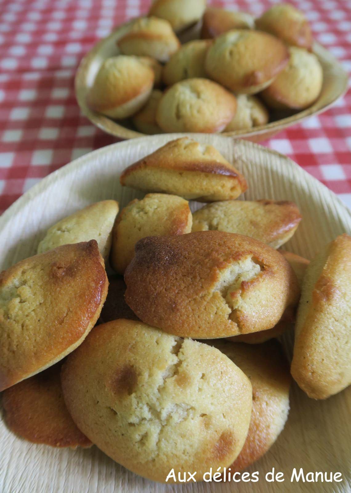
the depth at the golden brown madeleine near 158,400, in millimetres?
Depth: 169 millimetres.
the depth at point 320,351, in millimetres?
Depth: 177 millimetres.
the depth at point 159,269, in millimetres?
Depth: 187 millimetres.
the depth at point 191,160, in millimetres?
Depth: 229 millimetres.
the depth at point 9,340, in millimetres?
Depth: 179 millimetres.
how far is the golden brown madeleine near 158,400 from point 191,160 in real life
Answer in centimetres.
About 10.8 centimetres.
